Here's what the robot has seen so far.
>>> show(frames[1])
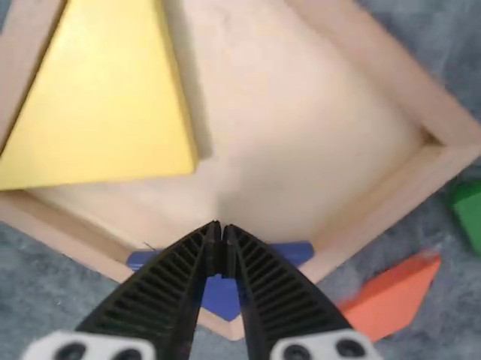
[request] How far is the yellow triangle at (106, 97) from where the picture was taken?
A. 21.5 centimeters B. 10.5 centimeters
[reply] B
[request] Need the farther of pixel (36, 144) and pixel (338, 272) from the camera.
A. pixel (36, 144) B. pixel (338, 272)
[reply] B
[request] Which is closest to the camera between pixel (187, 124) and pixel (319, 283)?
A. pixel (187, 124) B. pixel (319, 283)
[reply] A
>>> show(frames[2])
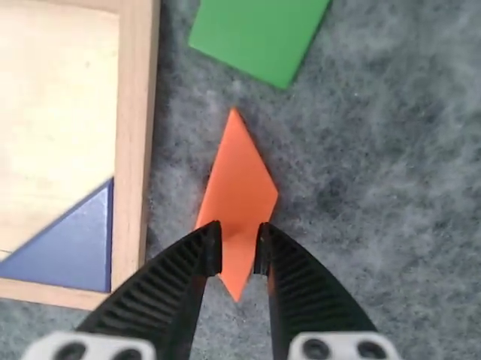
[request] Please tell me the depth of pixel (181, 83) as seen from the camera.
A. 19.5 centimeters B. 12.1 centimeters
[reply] B
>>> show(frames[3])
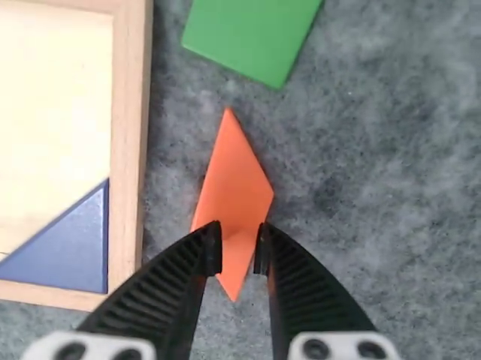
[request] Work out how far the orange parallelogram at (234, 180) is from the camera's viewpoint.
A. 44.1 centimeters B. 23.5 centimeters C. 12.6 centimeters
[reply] C
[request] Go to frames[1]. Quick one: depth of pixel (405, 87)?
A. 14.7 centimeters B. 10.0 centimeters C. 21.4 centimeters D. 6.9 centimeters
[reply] B
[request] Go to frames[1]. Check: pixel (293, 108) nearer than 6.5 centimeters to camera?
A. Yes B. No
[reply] B
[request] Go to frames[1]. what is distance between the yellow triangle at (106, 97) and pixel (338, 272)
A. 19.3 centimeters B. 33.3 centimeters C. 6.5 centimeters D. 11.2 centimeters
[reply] D
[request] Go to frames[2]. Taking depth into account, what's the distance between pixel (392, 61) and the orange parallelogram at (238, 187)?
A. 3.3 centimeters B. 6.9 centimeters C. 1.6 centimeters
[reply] B
